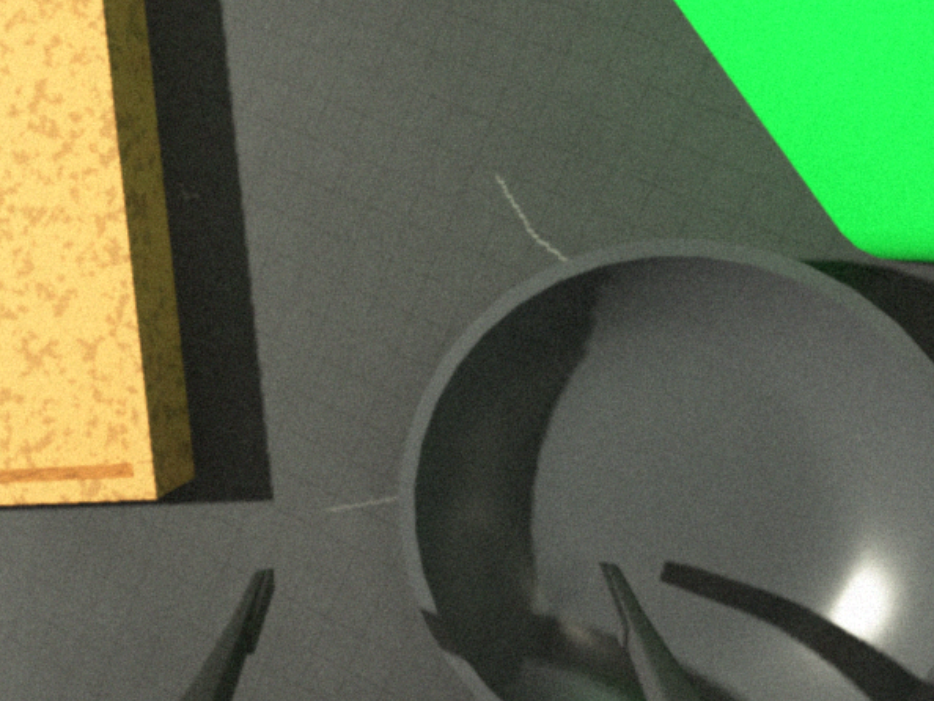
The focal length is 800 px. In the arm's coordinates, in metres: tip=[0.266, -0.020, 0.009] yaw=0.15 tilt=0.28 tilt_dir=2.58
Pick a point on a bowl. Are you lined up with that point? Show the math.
Bowl: at (700, 484)
Where the gripper would land: (439, 568)
Offset right in the image ≈ 0.049 m
Offset up in the image ≈ 0.014 m
Image right, in the arm's axes = (cos(yaw), sin(yaw)) = (cos(0.15), sin(0.15)) = (0.989, 0.149)
Image up, in the arm's axes = (-sin(yaw), cos(yaw)) = (-0.149, 0.989)
Move = offset right × image right + offset up × image up = 0.049 × (0.989, 0.149) + 0.014 × (-0.149, 0.989) = (0.046, 0.021) m
New position = tip + move = (0.266, -0.020) + (0.046, 0.021) = (0.312, 0.001) m
Length of the move = √(0.046² + 0.021²) = 0.051 m
Lined up (within 0.02 m)? 0.051 ≥ 0.02, so no
